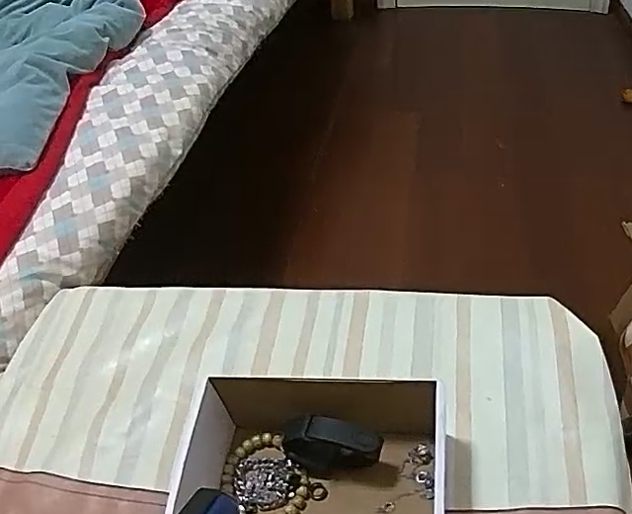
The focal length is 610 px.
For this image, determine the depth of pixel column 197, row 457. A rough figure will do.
0.42 m from the camera.

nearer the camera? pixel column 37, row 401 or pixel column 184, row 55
Pixel column 37, row 401 is in front.

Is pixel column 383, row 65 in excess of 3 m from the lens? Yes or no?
no

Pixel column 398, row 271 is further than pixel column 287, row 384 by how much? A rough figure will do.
My estimate is 0.80 m.

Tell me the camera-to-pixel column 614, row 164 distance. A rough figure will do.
1.41 m, roughly.

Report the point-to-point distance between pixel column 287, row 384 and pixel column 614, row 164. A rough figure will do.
Looks like 1.28 m.

